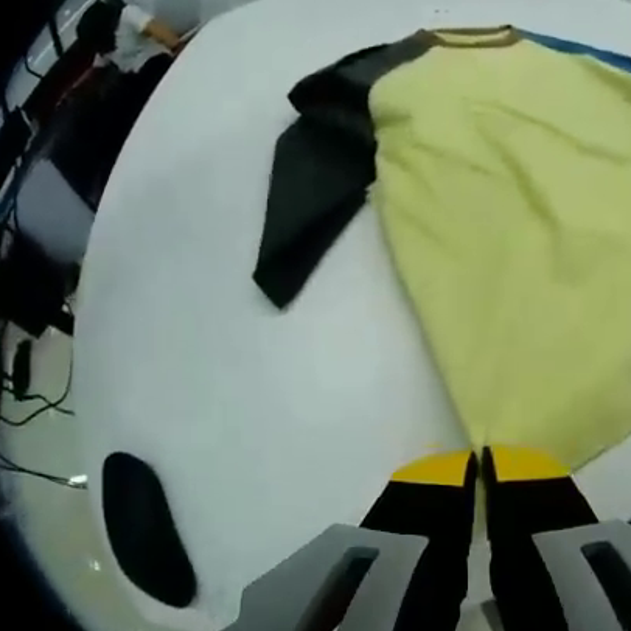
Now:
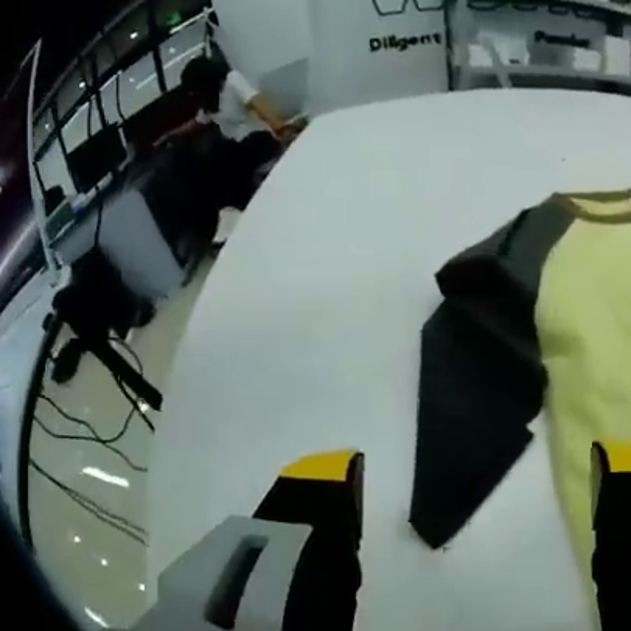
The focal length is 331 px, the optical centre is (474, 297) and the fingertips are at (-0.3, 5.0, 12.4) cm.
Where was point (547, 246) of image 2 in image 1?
[399, 62]
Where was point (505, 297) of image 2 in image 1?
[346, 99]
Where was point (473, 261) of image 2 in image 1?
[315, 75]
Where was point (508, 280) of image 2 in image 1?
[347, 82]
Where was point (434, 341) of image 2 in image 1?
[284, 144]
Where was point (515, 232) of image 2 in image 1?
[365, 54]
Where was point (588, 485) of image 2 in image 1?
[422, 234]
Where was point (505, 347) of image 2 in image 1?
[344, 134]
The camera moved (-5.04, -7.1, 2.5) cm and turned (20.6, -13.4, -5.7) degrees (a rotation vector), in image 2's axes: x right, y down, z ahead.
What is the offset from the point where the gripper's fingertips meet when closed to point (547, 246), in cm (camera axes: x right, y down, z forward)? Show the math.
Match in image 1: (399, 62)
Lens distortion: too large to triangulate
Estimated depth ~ 28.9 cm
Right of the camera ~ 6.6 cm
Down from the camera ~ -4.6 cm
From the fingertips = (right, down, depth) - fingertips = (6.6, -4.6, 28.9) - (-0.3, 5.0, 12.4) = (6.9, -9.6, 16.5) cm
Between the fingers? no
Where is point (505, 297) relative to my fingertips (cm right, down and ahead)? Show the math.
Match in image 1: (346, 99)
Lens distortion: too large to triangulate
Estimated depth ~ 22.3 cm
Right of the camera = (x - centre x) * depth / focal length = (505 - 474) * 22.3 / 331 = 2.1 cm
Down from the camera = (y - centre y) * depth / focal length = (297 - 297) * 22.3 / 331 = 0.0 cm
From the fingertips = (right, down, depth) - fingertips = (2.1, 0.0, 22.3) - (-0.3, 5.0, 12.4) = (2.4, -5.0, 9.9) cm
Between the fingers? no
